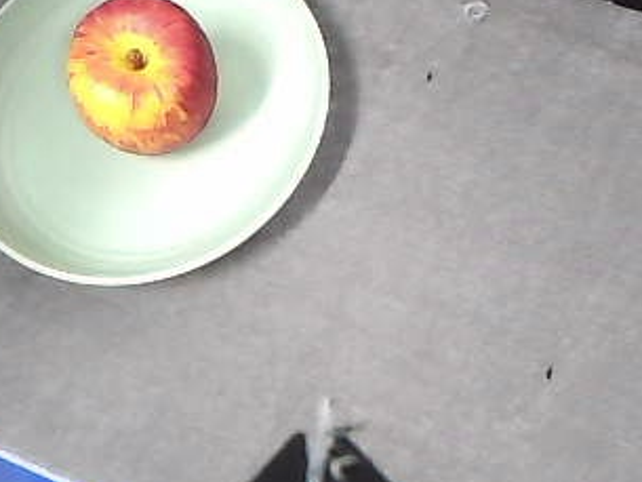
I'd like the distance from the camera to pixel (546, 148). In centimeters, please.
46.3
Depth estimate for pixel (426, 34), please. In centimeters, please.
49.8
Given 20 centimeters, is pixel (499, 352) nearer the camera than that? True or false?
False
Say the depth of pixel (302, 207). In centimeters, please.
47.1
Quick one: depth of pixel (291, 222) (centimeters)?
46.8
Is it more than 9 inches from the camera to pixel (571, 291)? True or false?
True
